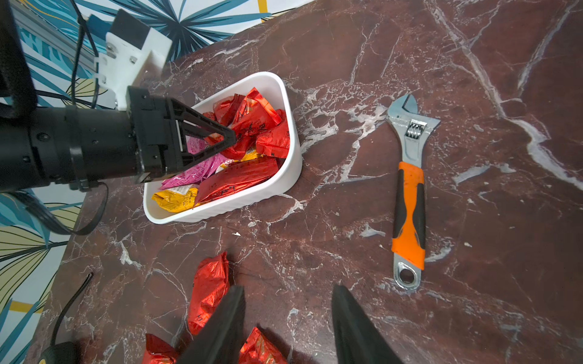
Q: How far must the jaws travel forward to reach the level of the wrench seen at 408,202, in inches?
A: 4.6 in
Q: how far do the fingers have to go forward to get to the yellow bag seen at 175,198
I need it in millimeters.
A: 192 mm
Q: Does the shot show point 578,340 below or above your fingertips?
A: below
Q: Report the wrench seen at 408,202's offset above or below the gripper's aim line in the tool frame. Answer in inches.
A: 1.0 in down
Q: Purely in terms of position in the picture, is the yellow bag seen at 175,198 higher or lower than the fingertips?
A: higher
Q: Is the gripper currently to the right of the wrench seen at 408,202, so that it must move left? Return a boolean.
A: false
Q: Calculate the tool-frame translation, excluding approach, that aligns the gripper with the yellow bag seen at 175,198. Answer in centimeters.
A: 16.4 cm left, 6.9 cm down
